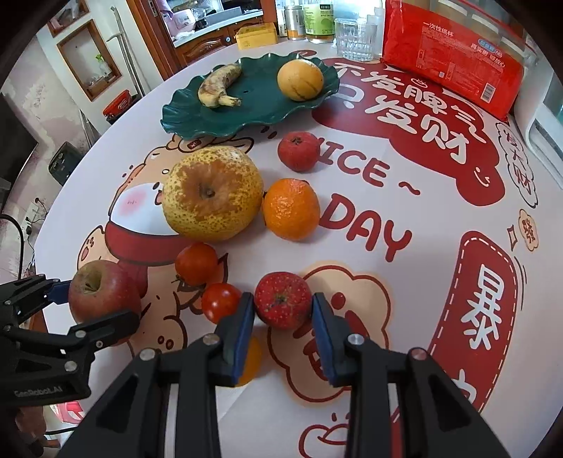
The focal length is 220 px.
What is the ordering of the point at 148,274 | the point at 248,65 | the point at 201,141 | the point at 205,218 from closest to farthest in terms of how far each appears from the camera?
the point at 205,218 < the point at 148,274 < the point at 201,141 < the point at 248,65

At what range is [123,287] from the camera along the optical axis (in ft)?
0.387

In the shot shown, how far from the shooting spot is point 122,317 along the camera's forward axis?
10.5 cm

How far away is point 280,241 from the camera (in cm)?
15.5

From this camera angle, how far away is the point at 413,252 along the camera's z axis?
139 millimetres

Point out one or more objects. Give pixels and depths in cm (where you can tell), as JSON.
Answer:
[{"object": "banana", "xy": [220, 86], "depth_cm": 21.1}, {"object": "yellow round fruit", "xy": [299, 80], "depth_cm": 18.5}, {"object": "glass", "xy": [355, 38]}, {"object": "orange mandarin", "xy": [291, 208], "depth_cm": 12.7}, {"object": "big yellow pear", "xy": [210, 194], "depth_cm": 12.2}, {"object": "small speckled red fruit", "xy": [283, 299], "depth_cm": 10.6}]

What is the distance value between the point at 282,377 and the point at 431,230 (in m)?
0.156

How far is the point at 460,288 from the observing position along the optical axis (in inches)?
4.77

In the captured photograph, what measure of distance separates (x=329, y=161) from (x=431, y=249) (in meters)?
0.115

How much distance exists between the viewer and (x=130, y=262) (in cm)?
16.6

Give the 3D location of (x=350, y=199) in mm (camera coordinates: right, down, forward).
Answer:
(54, -34, 162)

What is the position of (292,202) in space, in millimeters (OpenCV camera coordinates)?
(6, -24, 127)

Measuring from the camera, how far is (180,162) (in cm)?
12.0

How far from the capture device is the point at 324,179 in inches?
6.80

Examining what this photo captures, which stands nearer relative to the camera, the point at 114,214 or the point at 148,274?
the point at 148,274

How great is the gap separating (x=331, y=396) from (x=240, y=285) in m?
0.098

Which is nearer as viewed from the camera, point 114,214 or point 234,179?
point 234,179

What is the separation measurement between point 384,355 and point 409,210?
0.127 meters
